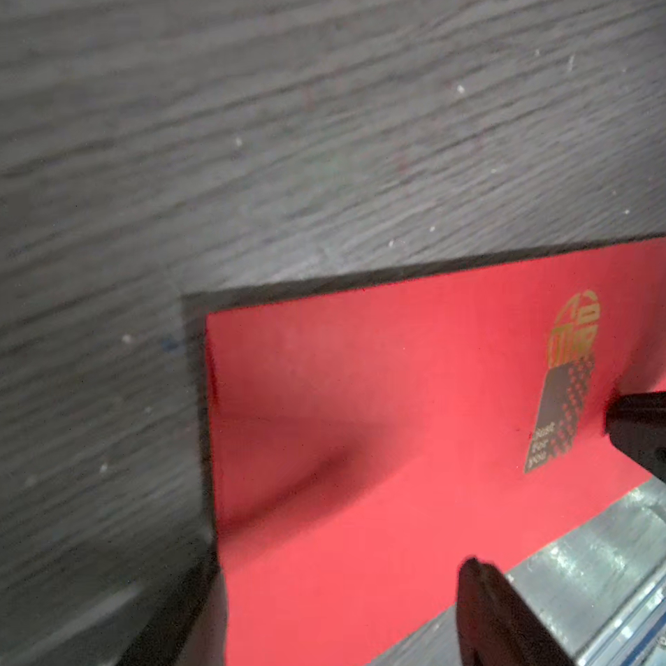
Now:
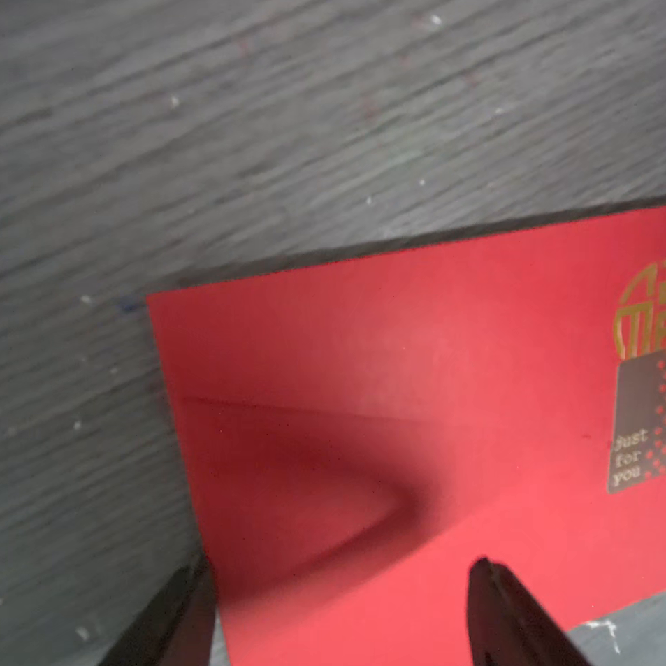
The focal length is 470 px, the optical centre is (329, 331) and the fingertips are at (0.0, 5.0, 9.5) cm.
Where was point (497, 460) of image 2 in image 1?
[456, 451]
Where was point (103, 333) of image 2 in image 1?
[142, 373]
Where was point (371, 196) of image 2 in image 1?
[393, 240]
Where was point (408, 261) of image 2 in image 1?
[417, 288]
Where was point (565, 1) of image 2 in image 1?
[548, 85]
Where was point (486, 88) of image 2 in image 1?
[487, 151]
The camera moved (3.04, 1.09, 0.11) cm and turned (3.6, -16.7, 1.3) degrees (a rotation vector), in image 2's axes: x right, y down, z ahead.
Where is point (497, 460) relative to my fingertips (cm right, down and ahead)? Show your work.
In image 1: (456, 451)
Lens distortion: small
With the camera's turn undone = (456, 451) rotated by (-3.6, 16.7, -1.3) degrees = (629, 497)
Disparity in x = 629 − 497 = 132 px
Pixels from centre = 629 − 329 = 300 px
Depth = (focal length × move right − pixels from centre × move ahead) ÷ disparity = (470 × 3.04 − 300 × 0.11) ÷ 132 = (1428.8 − 33) ÷ 132 = 1395.8 ÷ 132 = 10.6 cm
Right of the camera ≈ 3.8 cm
Down from the camera ≈ 2.7 cm
From the fingertips = (right, down, depth) − fingertips = (3.8, 2.7, 10.6) − (0.0, 5.0, 9.5) = (3.8, -2.3, 1.1) cm
Between the fingers? no
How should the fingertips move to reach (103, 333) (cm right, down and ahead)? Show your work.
In image 1: (142, 373)
Lens distortion: small
With the camera's turn undone = (142, 373) rotated by (-3.6, 16.7, -1.3) degrees = (288, 402)
Disparity in x = 288 − 103 = 185 px
Pixels from centre = 288 − 329 = -41 px
Depth = (focal length × move right − pixels from centre × move ahead) ÷ disparity = (470 × 3.04 − (-41) × 0.11) ÷ 185 = (1428.8 − (-4.51)) ÷ 185 = 1433.31 ÷ 185 = 7.7 cm
Right of the camera = (x − centre x) × depth ÷ focal length = (103 − 329) × 7.7 ÷ 470 = -3.7 cm
Down from the camera = (y − centre y) × depth ÷ focal length = (333 − 331) × 7.7 ÷ 470 = 0.0 cm
From the fingertips = (right, down, depth) − fingertips = (-3.7, 0.0, 7.7) − (0.0, 5.0, 9.5) = (-3.7, -5.0, -1.8) cm
Between the fingers? no
